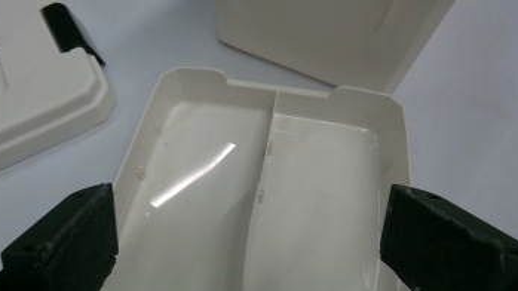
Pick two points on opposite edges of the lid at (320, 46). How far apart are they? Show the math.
Actual size: about 14.2 cm
Opposite edges: (232, 46), (423, 46)
Apparent size = 423 - 232 = 191 px
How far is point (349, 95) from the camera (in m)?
0.22
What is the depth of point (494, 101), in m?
0.25
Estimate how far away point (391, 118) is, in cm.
21.4
